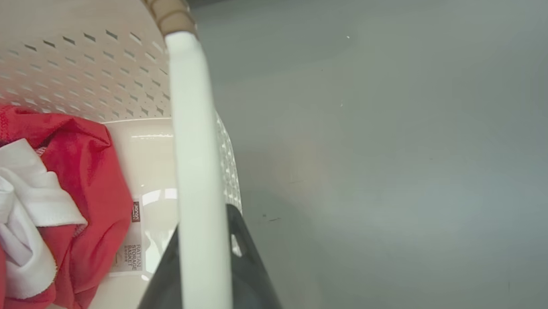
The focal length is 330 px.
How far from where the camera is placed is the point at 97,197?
0.727 ft

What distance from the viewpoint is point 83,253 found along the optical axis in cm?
20.9

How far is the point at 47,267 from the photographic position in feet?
0.58

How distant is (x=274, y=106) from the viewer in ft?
0.98

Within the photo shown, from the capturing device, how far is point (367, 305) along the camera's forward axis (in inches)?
9.98

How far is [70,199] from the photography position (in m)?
0.20

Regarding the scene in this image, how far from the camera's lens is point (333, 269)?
26.2 cm
